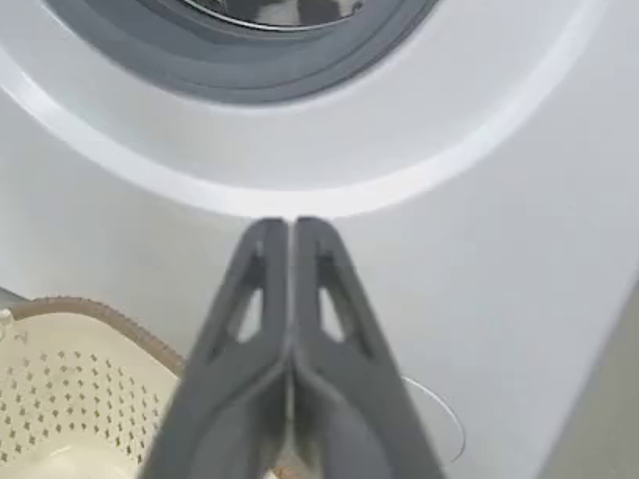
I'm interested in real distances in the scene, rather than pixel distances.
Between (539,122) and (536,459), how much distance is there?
274 millimetres

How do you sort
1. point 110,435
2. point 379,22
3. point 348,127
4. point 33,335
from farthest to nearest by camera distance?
1. point 110,435
2. point 33,335
3. point 348,127
4. point 379,22

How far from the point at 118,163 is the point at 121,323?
0.119 metres

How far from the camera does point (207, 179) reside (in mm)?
545

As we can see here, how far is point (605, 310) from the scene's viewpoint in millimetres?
452

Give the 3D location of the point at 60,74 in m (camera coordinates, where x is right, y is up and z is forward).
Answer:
(-0.193, 0.123, 0.552)

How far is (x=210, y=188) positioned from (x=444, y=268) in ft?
0.577

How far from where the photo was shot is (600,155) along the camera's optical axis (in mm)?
393

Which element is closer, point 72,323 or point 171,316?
point 72,323

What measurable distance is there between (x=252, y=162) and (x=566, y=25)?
0.225 meters

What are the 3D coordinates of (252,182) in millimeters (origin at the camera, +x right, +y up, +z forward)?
(-47, 40, 529)

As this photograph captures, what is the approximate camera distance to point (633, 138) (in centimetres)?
38.0

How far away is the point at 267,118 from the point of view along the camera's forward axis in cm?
49.4

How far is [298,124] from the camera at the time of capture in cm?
48.7

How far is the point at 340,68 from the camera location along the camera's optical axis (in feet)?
1.469

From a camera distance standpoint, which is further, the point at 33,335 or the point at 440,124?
the point at 33,335

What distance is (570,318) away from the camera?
0.466m

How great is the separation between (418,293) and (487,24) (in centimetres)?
18.4

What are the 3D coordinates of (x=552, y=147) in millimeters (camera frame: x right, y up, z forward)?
(119, 48, 402)

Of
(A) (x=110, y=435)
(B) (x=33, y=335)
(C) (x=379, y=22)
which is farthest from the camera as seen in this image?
(A) (x=110, y=435)

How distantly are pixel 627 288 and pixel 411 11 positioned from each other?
0.194 meters

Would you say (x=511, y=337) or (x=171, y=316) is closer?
(x=511, y=337)

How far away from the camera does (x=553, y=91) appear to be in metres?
0.382
